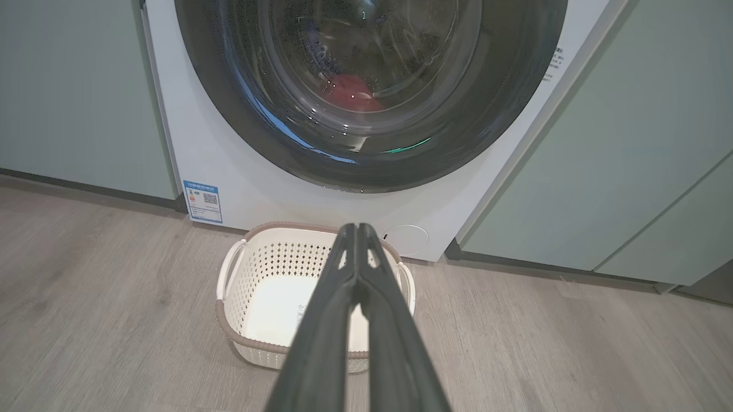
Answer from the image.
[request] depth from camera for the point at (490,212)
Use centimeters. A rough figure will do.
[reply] About 60 cm
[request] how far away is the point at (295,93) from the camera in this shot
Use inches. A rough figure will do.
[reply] About 18 in
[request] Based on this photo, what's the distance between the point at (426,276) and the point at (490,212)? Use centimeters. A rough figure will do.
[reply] About 23 cm
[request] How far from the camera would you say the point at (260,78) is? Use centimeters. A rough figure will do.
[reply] About 42 cm
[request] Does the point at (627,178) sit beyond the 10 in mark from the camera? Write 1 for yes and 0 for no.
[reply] 1
